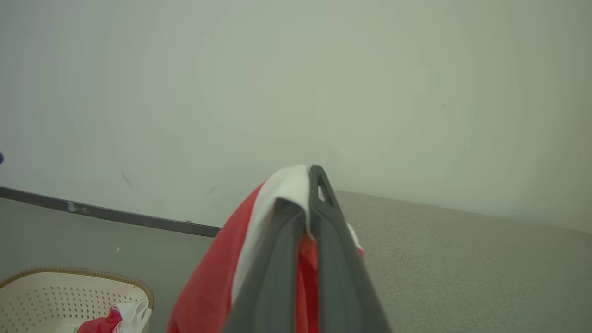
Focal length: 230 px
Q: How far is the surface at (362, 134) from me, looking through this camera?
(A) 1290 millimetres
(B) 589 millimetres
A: (B) 589 millimetres
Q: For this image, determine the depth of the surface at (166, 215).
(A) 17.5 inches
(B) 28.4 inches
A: (B) 28.4 inches
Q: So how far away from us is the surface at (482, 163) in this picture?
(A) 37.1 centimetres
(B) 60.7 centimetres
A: (B) 60.7 centimetres
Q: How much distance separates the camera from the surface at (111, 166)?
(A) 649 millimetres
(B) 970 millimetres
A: (A) 649 millimetres
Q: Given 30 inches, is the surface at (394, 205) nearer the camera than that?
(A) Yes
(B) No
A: (A) Yes
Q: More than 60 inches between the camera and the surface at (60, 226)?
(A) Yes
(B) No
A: (B) No
